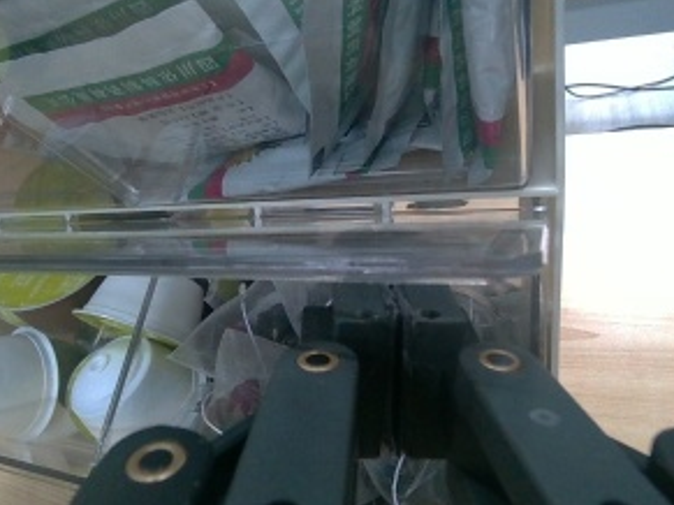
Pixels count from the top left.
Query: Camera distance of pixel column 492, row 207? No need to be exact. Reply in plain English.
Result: 127mm from the camera.
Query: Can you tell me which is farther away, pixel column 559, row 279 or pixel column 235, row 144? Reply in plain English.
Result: Pixel column 235, row 144 is deeper.
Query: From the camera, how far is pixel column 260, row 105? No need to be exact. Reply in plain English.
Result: Looks like 125mm.
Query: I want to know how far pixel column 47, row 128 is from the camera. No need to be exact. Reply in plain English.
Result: The depth is 133mm.
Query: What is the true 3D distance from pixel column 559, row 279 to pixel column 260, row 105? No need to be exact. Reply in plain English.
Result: Estimated: 85mm.
